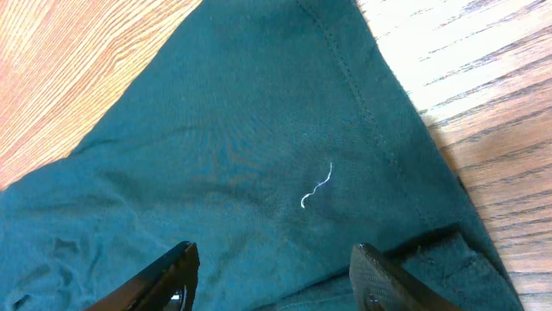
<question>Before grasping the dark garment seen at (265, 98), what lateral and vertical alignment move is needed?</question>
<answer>The horizontal and vertical correction to target the dark garment seen at (265, 98) is 0.6 cm to the left and 3.1 cm up.</answer>
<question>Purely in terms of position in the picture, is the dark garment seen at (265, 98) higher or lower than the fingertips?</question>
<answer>In the picture, the dark garment seen at (265, 98) appears higher than the fingertips.</answer>
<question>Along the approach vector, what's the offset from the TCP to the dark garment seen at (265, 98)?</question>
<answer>The dark garment seen at (265, 98) lies ahead of the gripper tips, along the gripper axis, by 9.8 cm.</answer>
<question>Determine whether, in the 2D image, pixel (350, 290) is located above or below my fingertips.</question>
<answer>In the 2D image, pixel (350, 290) is below the fingertips.</answer>
